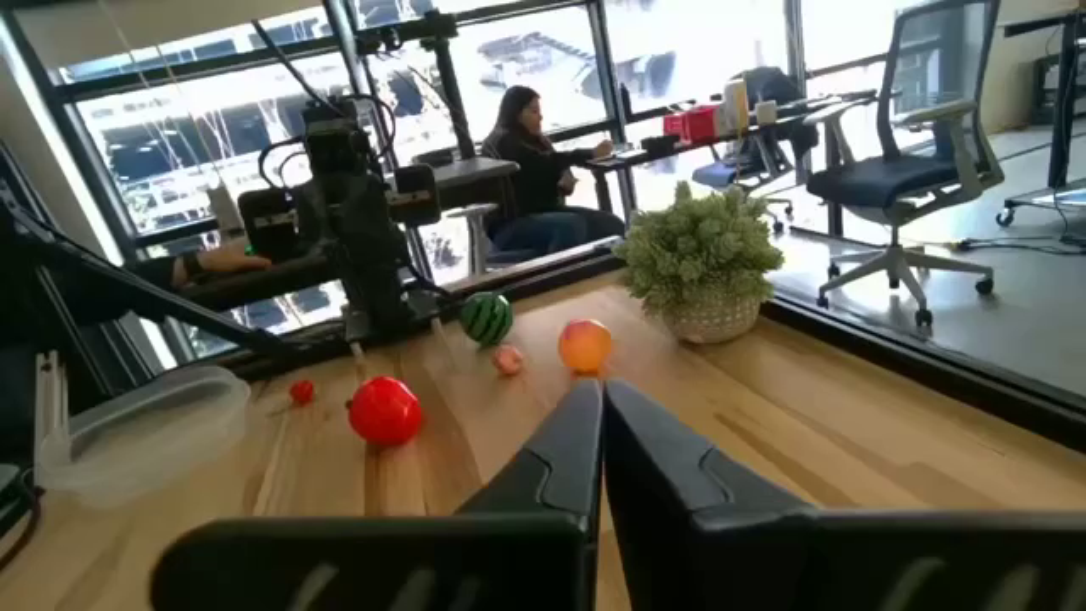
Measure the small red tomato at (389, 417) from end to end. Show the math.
Real size: about 5.9 cm
Opposite edges: (360, 387), (409, 437)
Size in pixels = sqrt((409 - 360)^2 + (437 - 387)^2) = 70 px
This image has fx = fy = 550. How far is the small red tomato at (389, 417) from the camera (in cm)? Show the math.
Distance from the camera = focal length * real size / size in pixels = 550 * 5.9 / 70 = 46.4 cm
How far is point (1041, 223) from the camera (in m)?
3.04
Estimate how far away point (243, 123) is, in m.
3.19
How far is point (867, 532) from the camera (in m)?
0.04
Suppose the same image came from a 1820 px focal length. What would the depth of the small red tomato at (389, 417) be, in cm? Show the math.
Distance from the camera = focal length * real size / size in pixels = 1820 * 5.9 / 70 = 153.4 cm
